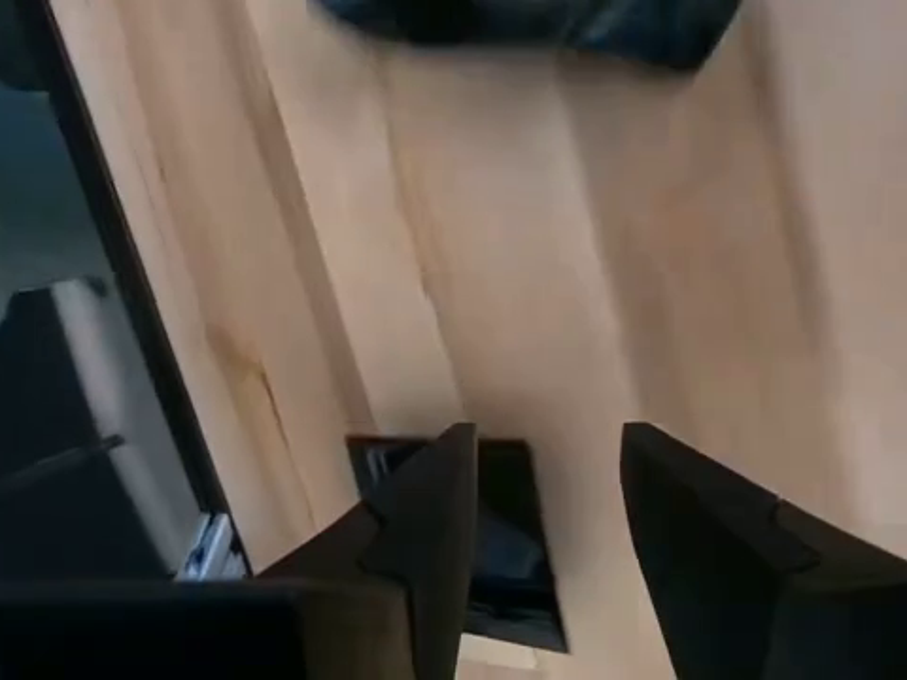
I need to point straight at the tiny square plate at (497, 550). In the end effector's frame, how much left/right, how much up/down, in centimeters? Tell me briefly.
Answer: Shift 1.1 cm left and 6.6 cm down.
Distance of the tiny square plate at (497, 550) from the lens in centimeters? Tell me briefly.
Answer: Depth: 18.0 cm.
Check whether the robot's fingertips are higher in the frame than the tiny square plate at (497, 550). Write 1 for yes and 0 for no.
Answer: 1.
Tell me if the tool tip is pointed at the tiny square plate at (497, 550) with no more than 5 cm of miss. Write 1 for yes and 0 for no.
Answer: 0
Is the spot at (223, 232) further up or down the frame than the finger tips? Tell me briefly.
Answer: In the frame, the spot at (223, 232) appears further up.
